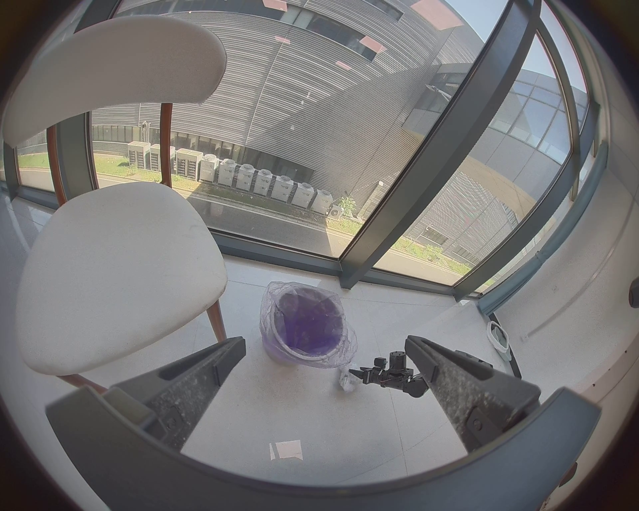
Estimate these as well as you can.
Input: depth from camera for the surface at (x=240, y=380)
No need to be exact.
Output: 0.45 m
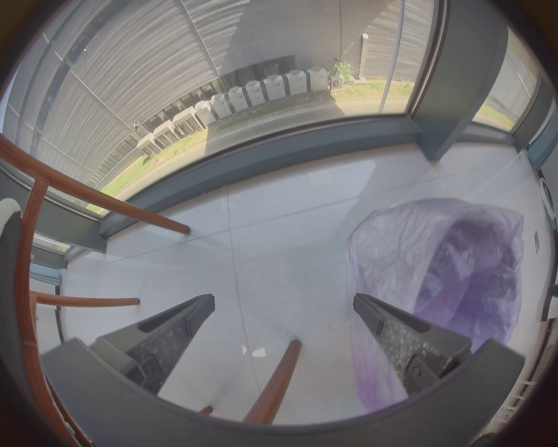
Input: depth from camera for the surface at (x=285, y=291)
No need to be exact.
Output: 0.31 m
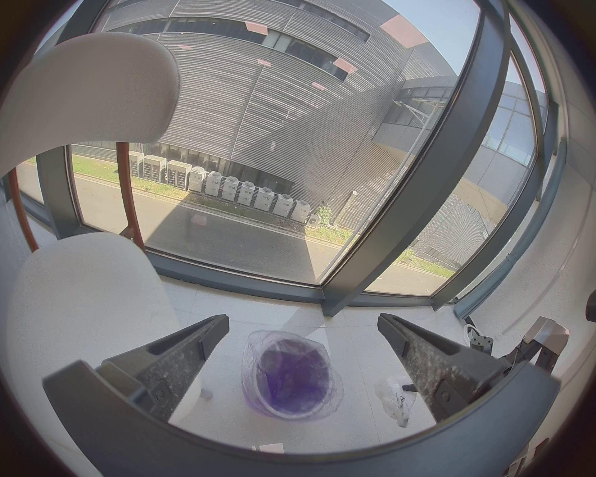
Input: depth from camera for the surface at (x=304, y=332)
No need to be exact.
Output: 0.68 m
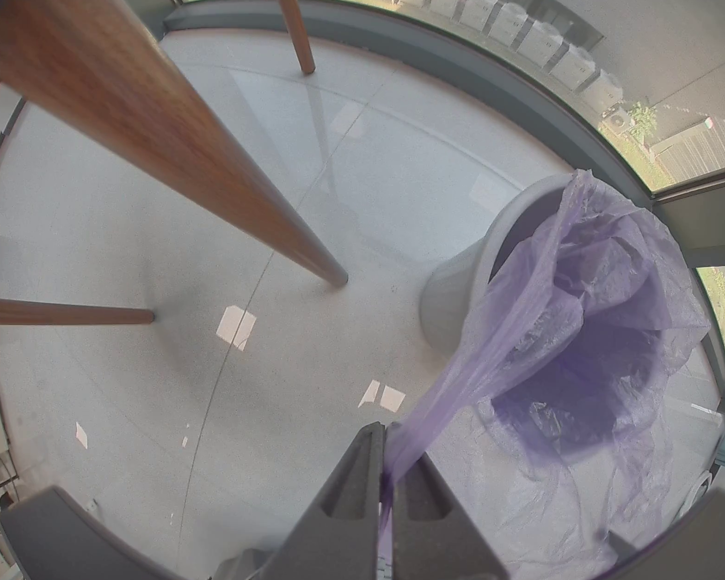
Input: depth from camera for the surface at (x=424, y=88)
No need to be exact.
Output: 0.36 m
